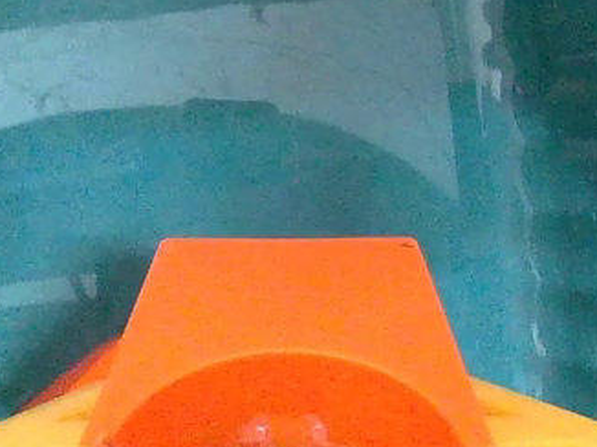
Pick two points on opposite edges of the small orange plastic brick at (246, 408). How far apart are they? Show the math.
Physical size: about 3.1 cm
Endpoints: (96, 408), (478, 408)
Size in pixels = 478 - 96 = 382 px
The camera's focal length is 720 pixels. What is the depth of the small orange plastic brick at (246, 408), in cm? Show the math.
Distance = focal length * physical size / size in pixels = 720 * 3.1 / 382 = 5.8 cm
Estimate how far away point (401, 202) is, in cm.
15.3
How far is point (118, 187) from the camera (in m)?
0.148
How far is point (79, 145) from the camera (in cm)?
14.7
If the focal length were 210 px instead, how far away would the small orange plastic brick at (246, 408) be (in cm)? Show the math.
Distance = focal length * physical size / size in pixels = 210 * 3.1 / 382 = 1.7 cm
